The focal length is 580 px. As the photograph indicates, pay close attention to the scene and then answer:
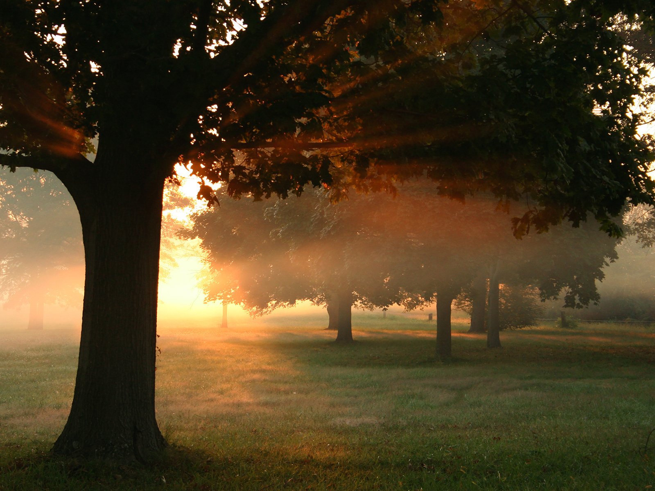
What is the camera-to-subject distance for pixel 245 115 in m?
7.09

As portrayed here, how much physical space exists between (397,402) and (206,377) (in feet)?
24.6

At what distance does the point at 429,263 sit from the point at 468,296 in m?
17.1

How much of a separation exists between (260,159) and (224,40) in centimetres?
224

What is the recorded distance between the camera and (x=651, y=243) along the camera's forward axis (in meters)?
25.7

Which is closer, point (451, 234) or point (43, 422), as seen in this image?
point (43, 422)

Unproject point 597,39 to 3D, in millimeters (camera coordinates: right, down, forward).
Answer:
(3298, -2519, 7293)

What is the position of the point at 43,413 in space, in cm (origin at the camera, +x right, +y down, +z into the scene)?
(-602, 356, 1212)

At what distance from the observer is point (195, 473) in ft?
22.7

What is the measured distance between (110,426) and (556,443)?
21.1 feet

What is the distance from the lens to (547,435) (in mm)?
9560

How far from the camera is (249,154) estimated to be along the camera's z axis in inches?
316

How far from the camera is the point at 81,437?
7085 millimetres

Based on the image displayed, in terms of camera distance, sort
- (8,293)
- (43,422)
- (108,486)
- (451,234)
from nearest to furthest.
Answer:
(108,486)
(43,422)
(451,234)
(8,293)

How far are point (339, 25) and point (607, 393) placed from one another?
12236mm

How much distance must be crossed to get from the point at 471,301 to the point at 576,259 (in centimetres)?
1703

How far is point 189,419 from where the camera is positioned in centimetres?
1157

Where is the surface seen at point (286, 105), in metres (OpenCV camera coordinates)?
(-0.47, -1.63, 6.77)

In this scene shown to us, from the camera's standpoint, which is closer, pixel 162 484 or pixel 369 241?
pixel 162 484

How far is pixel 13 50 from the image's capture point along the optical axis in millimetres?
6711

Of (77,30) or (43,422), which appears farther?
(43,422)

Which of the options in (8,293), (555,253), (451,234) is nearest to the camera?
(451,234)

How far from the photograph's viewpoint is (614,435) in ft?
31.8
